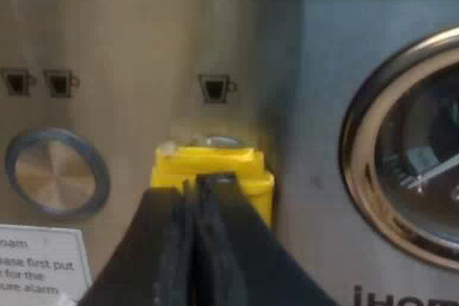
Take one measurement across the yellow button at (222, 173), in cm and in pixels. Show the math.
True size ≈ 2.0 cm
Opposite edges: (156, 152), (273, 190)
Apparent size = √((273 − 156)² + (190 − 152)²) = 123 px
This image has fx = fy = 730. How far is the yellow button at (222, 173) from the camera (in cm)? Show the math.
Distance = focal length × true size / apparent size = 730 × 2.0 / 123 = 11.9 cm
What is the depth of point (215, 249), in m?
0.10
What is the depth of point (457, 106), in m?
0.12
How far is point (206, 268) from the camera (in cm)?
9.9
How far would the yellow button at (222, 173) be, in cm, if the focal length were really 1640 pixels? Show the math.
Distance = focal length × true size / apparent size = 1640 × 2.0 / 123 = 26.7 cm
